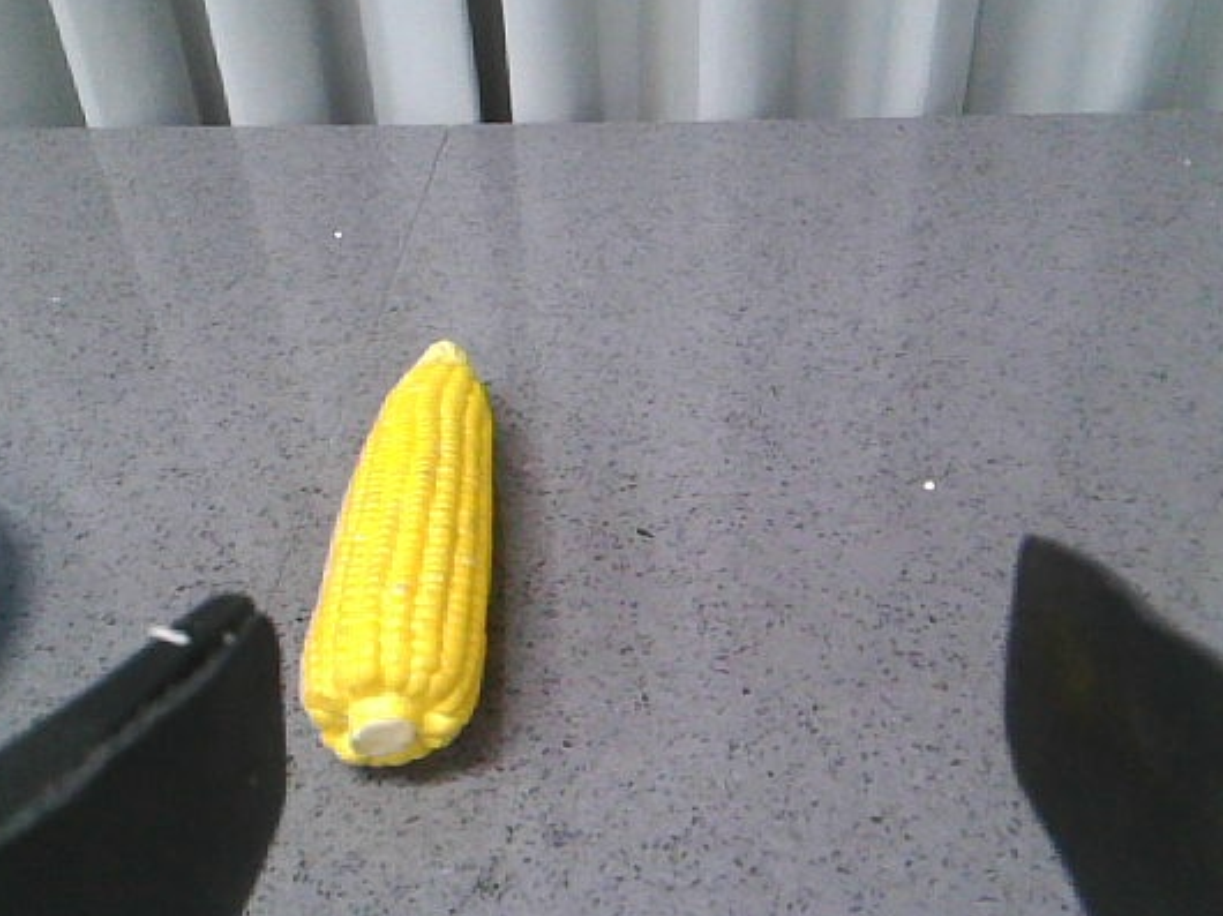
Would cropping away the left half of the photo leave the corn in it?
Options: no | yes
no
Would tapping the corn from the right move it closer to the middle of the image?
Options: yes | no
no
